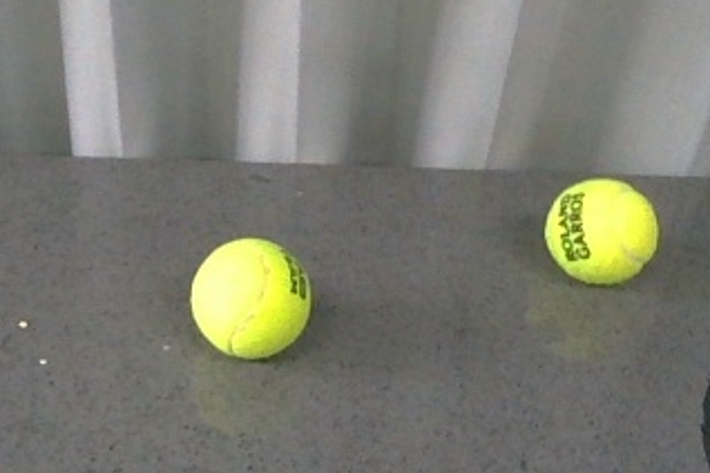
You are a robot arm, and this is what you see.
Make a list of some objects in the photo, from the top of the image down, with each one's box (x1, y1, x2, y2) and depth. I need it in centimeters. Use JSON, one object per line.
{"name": "yellow tennis ball", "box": [545, 178, 659, 286], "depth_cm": 56.4}
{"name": "yellow tennis ball", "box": [190, 239, 313, 359], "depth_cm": 48.4}

